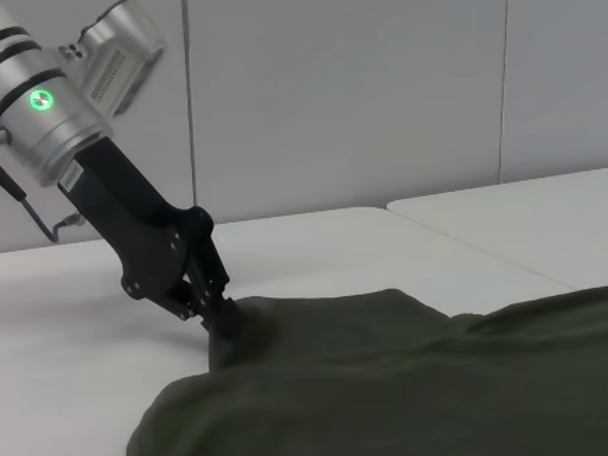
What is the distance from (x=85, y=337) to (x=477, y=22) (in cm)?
59.1

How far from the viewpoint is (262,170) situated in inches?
35.49

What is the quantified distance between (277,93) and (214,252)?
34.3cm

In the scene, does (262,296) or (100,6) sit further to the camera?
(100,6)

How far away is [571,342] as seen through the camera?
0.555m

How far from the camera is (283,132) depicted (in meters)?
0.900

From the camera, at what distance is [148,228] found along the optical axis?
0.560 metres

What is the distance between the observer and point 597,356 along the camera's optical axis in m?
0.538

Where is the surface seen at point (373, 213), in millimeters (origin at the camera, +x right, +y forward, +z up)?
(76, 914, 16)

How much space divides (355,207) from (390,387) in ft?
1.529

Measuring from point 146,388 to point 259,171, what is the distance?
40.2cm

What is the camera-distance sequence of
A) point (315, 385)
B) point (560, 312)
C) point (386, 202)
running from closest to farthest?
point (315, 385)
point (560, 312)
point (386, 202)

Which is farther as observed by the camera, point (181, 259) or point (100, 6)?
point (100, 6)

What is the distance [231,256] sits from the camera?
0.779 metres

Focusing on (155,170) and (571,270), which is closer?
(571,270)

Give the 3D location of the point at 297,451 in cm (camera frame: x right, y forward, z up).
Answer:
(-0.3, 43.7, -11.4)

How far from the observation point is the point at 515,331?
572mm

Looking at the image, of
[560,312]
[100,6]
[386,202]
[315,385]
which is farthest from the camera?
[386,202]

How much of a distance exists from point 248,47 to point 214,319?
0.375m

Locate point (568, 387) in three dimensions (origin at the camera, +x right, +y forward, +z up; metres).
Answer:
(0.156, 0.498, -0.094)

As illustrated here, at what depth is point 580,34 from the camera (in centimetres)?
102.9

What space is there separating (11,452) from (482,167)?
698mm

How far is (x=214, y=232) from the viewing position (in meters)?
0.857
